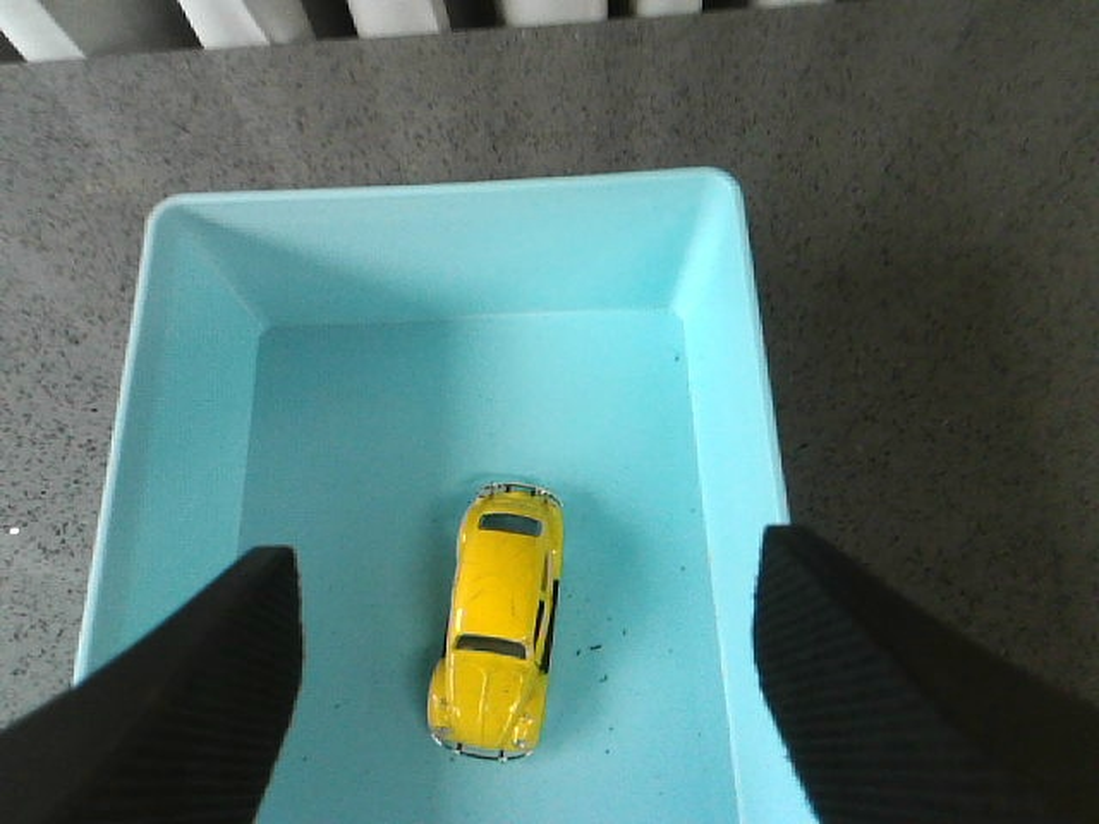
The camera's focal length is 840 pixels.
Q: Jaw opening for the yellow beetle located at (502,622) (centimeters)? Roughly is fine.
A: about 4 cm
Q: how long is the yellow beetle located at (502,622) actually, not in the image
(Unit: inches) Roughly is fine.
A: about 4 in
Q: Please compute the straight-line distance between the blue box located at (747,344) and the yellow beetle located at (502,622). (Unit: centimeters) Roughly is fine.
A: about 15 cm
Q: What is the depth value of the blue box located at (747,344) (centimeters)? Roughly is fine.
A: about 32 cm
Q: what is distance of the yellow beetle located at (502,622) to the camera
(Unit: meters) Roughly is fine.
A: about 0.34 m
